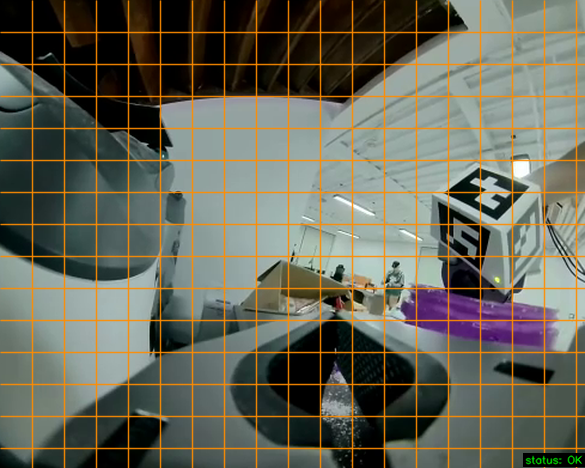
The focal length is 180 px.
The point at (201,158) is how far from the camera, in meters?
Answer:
1.14 m.
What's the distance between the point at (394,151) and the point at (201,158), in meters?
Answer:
2.21 m.
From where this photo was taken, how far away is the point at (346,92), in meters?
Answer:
1.41 m.
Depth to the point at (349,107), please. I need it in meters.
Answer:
1.36 m.
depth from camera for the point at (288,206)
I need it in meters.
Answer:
1.50 m.
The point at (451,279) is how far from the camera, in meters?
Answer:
0.14 m.
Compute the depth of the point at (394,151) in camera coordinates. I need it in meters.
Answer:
2.00 m.
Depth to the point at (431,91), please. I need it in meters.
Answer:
0.85 m.
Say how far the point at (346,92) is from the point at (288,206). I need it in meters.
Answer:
1.25 m.
